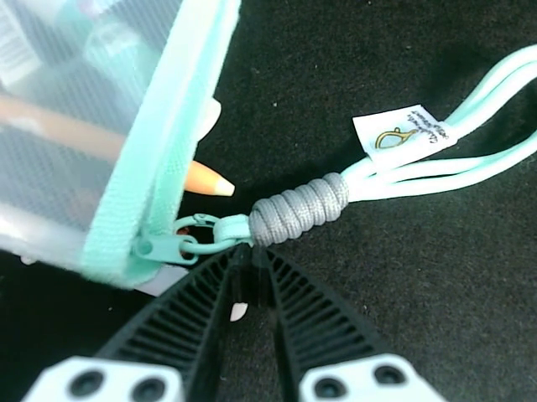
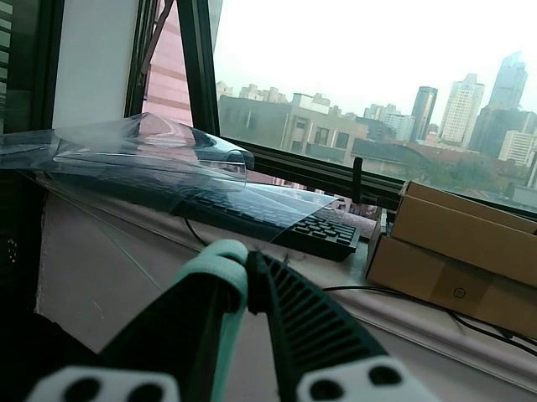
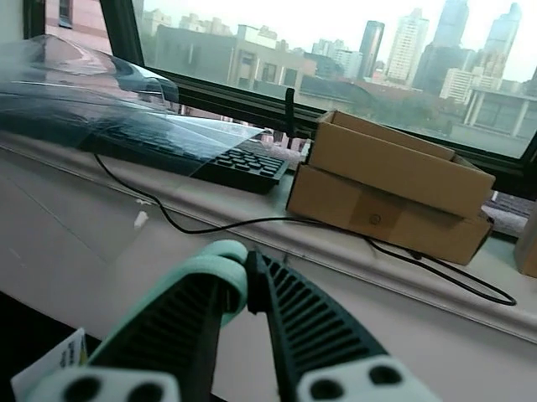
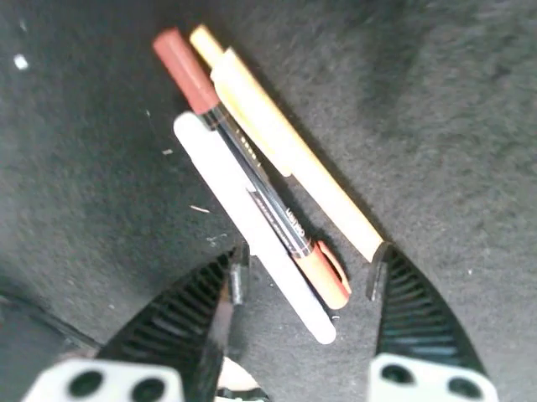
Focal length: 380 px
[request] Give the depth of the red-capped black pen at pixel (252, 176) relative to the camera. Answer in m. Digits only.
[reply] 0.163
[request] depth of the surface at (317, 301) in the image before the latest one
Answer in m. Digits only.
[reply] 0.104
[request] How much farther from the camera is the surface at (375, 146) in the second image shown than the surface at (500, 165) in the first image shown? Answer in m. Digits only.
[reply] 0.448
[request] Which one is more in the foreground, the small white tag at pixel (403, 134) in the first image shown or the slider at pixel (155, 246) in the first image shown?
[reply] slider
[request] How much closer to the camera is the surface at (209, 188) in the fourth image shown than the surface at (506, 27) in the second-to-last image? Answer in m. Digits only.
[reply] 0.362
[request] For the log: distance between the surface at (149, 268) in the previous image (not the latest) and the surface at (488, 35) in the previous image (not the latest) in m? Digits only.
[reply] 0.559
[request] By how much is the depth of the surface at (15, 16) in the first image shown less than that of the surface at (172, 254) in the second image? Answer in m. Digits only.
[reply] 0.293
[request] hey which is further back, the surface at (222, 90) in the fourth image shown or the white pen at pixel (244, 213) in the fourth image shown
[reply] white pen at pixel (244, 213) in the fourth image shown
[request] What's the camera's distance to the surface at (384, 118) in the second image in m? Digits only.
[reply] 0.597
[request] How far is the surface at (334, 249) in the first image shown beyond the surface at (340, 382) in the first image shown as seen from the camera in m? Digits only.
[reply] 0.085
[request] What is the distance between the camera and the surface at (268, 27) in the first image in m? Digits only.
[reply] 0.173
